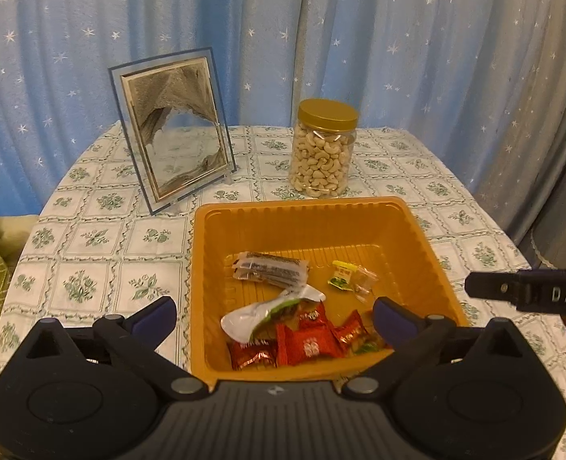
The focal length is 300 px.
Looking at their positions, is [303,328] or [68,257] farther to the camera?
[68,257]

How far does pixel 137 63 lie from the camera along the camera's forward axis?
12.56 inches

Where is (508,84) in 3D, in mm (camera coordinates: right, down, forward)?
(676, -429, 625)

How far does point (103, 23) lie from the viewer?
451 millimetres

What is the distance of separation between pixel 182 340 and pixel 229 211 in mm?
157

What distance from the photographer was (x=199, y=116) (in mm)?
420

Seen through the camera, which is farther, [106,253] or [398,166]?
[398,166]

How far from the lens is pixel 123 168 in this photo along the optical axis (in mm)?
500

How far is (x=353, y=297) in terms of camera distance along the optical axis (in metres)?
0.349

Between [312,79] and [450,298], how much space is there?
22.58 inches

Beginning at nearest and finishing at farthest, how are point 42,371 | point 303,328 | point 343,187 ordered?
1. point 42,371
2. point 303,328
3. point 343,187

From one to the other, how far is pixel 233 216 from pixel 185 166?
13.9cm

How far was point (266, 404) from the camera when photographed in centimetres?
5.5

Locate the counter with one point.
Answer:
(94, 237)

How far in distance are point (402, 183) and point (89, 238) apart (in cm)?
54.3

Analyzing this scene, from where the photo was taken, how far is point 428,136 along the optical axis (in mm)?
862

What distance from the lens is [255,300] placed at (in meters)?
0.337

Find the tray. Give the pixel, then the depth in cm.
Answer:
(420,245), 33.3 cm

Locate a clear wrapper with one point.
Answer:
[365, 284]

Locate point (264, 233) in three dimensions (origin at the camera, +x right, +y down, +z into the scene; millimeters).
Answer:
(-22, 4, 372)
